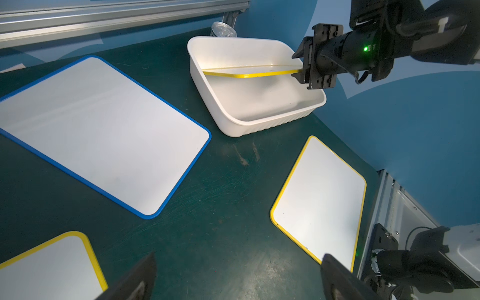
remaining stroke from the fingertips to the storage box seen at (x=259, y=124)	0.293 m
the storage box seen at (x=259, y=124) left-right relation to gripper	right
